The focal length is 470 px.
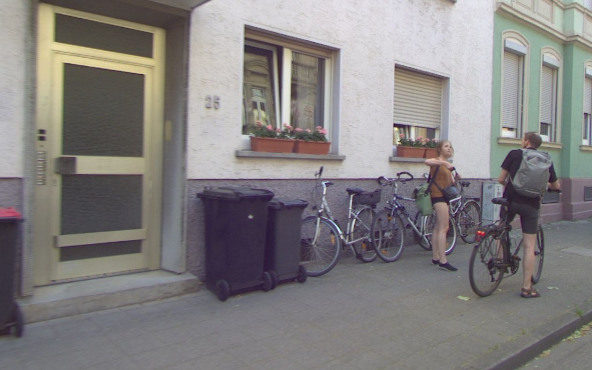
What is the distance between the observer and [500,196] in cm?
515

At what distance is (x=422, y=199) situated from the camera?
6.39m

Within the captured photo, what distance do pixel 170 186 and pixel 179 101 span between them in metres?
0.86

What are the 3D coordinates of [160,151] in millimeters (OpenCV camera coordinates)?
(-1440, -346, 4932)

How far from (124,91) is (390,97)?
3.98 m

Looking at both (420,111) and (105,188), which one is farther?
(420,111)

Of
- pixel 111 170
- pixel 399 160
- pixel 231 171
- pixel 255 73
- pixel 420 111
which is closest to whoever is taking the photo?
pixel 111 170

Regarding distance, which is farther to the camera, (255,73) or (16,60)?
(255,73)

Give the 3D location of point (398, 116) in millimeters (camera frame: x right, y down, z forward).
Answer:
(1641, -1059, 7447)

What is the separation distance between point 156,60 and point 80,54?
74cm

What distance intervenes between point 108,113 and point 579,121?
1136cm

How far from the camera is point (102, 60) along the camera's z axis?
451cm

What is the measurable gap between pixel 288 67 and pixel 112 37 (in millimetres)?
2190

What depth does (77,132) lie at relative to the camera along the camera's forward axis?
14.4 ft

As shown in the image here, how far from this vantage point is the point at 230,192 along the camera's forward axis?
14.8 feet

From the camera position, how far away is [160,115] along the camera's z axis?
16.1ft

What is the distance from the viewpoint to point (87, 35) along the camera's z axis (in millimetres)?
4399

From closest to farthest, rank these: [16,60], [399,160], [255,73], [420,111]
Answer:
[16,60] < [399,160] < [420,111] < [255,73]

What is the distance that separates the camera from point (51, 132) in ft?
13.7

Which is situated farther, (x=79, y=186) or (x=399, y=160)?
(x=399, y=160)

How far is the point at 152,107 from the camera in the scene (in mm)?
4861

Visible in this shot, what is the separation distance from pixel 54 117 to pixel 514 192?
188 inches

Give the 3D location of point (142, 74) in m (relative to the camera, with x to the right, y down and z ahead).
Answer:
(-1.59, -1.09, 4.76)
